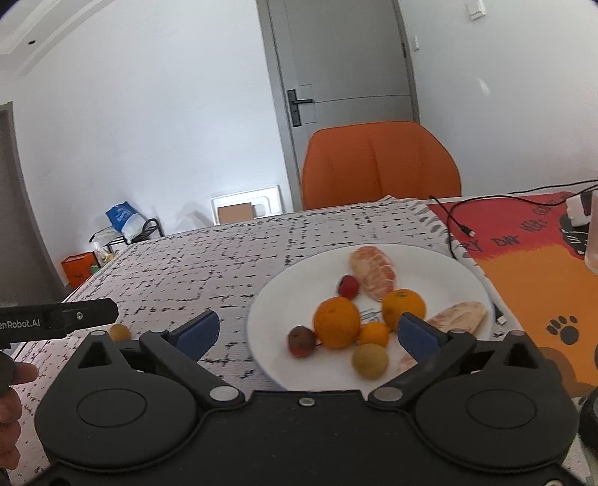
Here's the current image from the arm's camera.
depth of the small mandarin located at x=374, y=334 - 20.3 cm
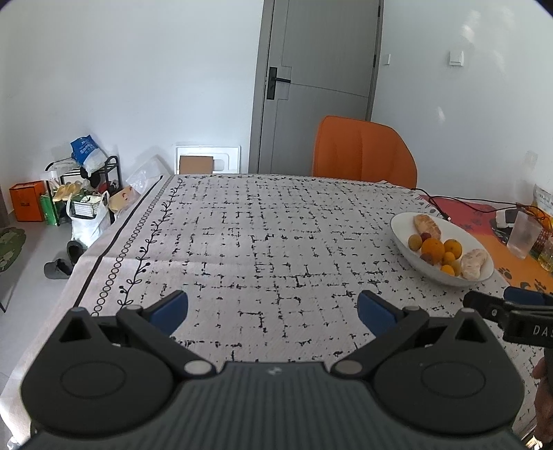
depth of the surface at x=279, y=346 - 22.8 cm
